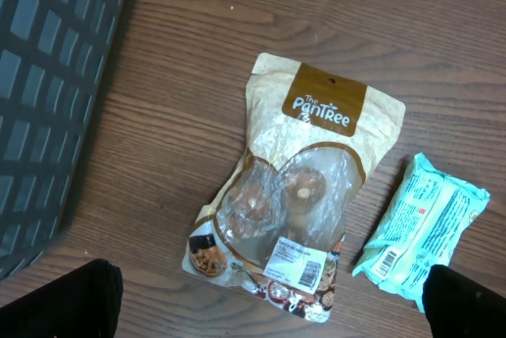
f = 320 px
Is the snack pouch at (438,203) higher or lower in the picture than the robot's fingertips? higher
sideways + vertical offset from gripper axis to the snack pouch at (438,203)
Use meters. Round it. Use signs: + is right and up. [0.15, -0.08]
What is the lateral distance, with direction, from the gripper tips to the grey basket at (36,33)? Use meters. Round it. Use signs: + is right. -0.14
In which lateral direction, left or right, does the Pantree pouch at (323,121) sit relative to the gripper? right
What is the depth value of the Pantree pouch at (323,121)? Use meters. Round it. 0.28
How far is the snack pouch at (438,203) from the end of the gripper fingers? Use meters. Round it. 0.24
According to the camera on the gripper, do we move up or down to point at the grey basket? up
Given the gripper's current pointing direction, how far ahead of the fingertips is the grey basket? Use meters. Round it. 0.13
